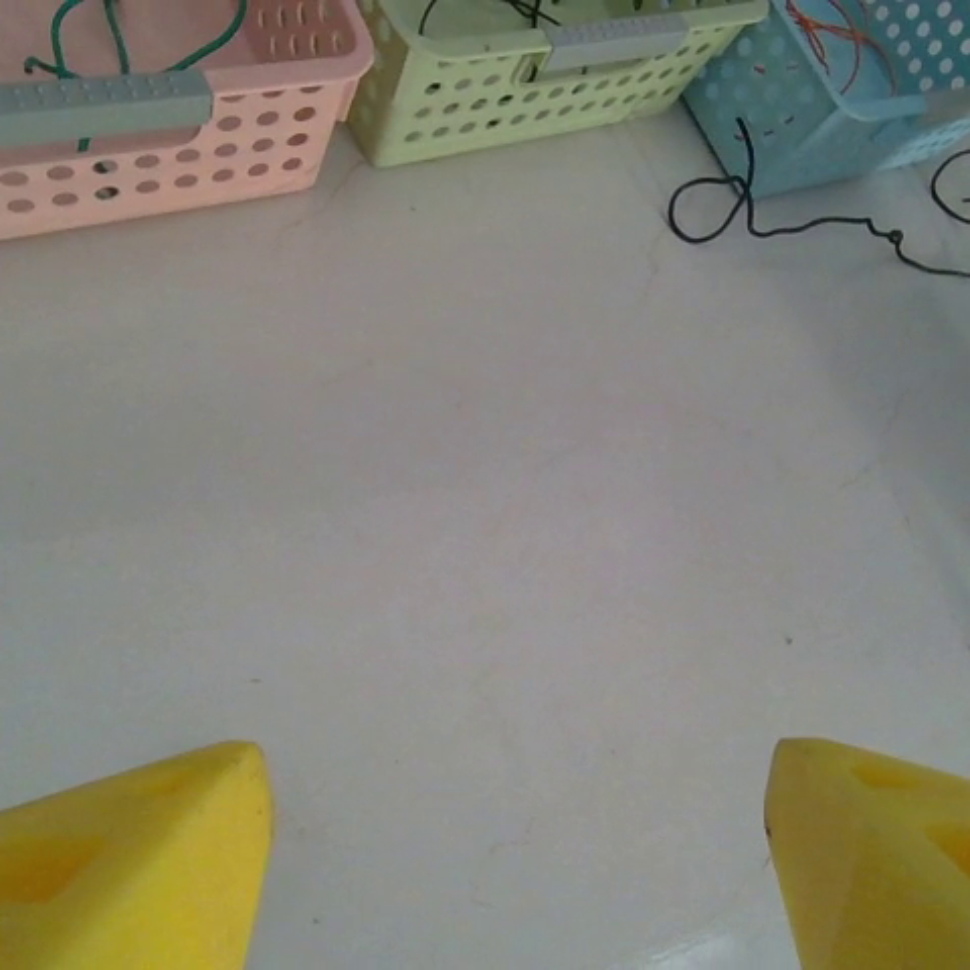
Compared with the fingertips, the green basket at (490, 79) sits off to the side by 1.1 centimeters left.
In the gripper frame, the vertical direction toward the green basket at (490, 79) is up.
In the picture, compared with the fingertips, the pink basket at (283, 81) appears higher.
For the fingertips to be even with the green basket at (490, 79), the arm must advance 31.0 centimeters.
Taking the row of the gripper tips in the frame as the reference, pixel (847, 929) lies below it.
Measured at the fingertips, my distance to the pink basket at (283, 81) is 25.7 centimeters.
